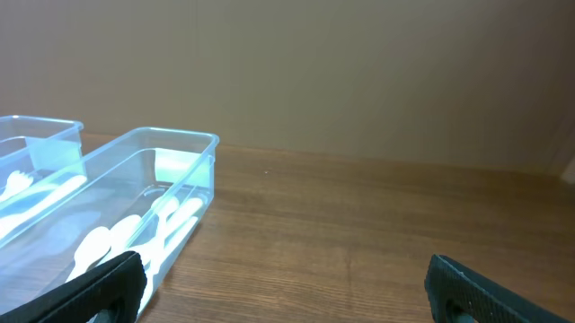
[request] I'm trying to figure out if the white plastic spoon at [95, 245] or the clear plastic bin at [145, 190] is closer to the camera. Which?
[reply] white plastic spoon
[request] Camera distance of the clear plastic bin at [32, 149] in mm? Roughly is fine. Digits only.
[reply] 416
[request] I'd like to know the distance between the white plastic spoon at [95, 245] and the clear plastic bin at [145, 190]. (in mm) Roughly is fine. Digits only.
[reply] 137
